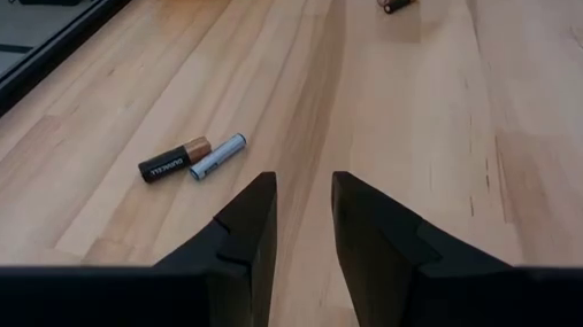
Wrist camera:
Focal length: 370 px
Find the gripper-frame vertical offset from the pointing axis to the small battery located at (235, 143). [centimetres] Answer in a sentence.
For the arm to point straight at the small battery located at (235, 143), its up/down shift in gripper coordinates is 4.5 centimetres down.

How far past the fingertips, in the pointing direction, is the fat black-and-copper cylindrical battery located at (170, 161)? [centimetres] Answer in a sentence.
Along the tool axis, the fat black-and-copper cylindrical battery located at (170, 161) sits beyond the tool tip by 12.7 centimetres.

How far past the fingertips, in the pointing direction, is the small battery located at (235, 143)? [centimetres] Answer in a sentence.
Along the tool axis, the small battery located at (235, 143) sits beyond the tool tip by 13.9 centimetres.

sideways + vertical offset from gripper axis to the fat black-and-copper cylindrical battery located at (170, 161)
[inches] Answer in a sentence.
To center the fat black-and-copper cylindrical battery located at (170, 161) on the tool axis, the gripper moves 2.9 inches left and 2.1 inches down.

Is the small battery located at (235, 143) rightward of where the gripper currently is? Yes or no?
no

